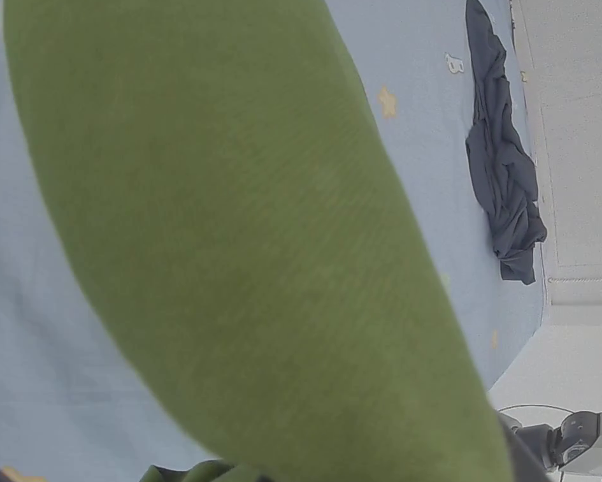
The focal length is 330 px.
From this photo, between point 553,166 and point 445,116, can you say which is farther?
point 553,166

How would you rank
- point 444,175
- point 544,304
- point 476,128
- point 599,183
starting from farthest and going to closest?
1. point 544,304
2. point 599,183
3. point 476,128
4. point 444,175

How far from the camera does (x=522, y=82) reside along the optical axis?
786 millimetres

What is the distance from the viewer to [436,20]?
41.3 centimetres

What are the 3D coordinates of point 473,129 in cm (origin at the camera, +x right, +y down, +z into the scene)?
(28.9, -18.5, 48.8)

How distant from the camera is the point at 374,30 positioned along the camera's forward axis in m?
0.32

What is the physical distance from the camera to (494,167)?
48.8 centimetres

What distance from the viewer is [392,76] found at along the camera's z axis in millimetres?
338

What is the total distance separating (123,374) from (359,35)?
0.35 metres

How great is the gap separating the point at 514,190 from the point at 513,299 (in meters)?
0.25

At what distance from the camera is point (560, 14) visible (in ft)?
2.16

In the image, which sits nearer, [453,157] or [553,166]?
[453,157]

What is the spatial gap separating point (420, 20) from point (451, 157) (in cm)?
20.9

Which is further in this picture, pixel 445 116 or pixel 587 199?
pixel 587 199

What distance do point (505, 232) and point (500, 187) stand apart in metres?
0.08

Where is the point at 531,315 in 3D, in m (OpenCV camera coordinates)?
(0.543, 0.212, 0.686)

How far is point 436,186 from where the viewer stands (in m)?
0.40

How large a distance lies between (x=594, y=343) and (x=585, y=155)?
1.801 ft

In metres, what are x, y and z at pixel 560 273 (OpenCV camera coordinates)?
(0.717, 0.128, 0.758)

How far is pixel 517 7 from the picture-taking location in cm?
77.4

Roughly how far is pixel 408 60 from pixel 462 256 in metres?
0.28

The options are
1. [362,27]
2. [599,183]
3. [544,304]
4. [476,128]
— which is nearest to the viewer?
[362,27]

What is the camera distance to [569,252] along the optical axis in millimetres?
736
